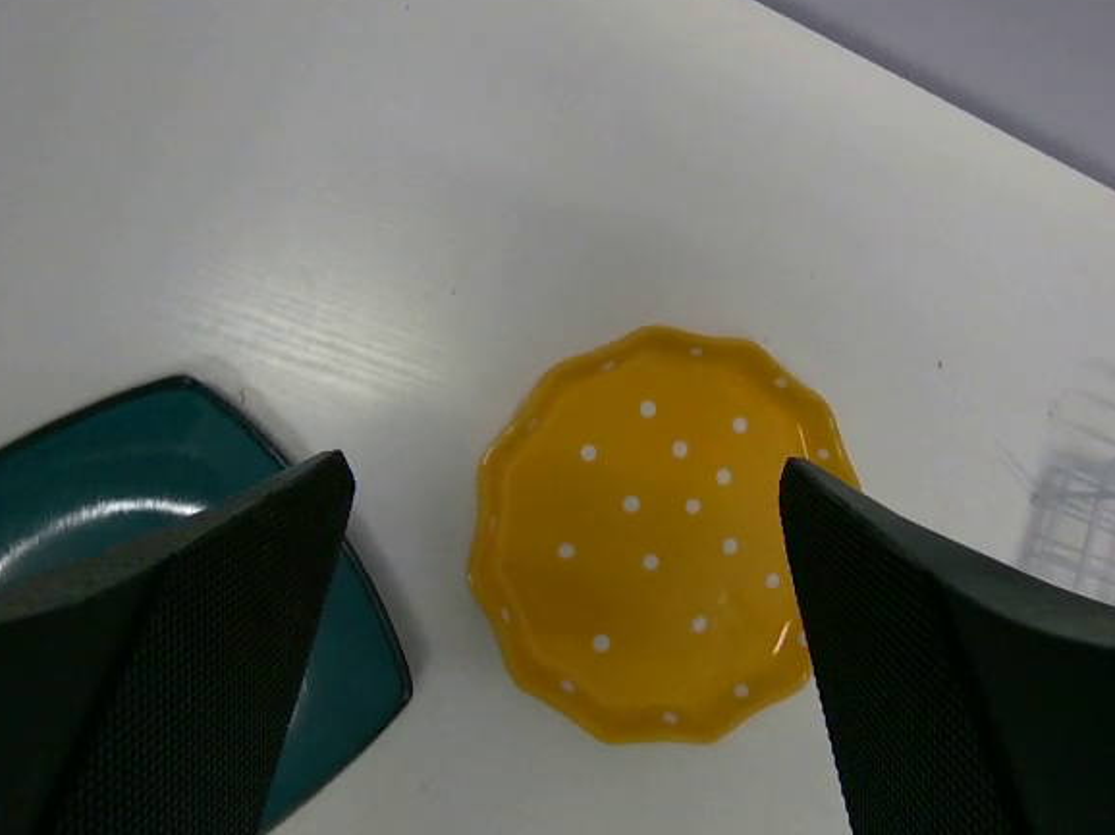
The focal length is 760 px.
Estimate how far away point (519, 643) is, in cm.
34.2
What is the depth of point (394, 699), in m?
0.322
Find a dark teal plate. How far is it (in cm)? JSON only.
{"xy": [159, 450], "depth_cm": 30.3}
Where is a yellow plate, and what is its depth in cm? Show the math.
Location: (629, 579)
Edges: (603, 737), (704, 337)
Size in pixels = √((704 − 603)² + (737 − 337)²) = 413 px
Real size ≈ 19.2 cm
Depth = focal length × real size / size in pixels = 760 × 19.2 / 413 = 35.3 cm
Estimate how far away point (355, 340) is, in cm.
34.1
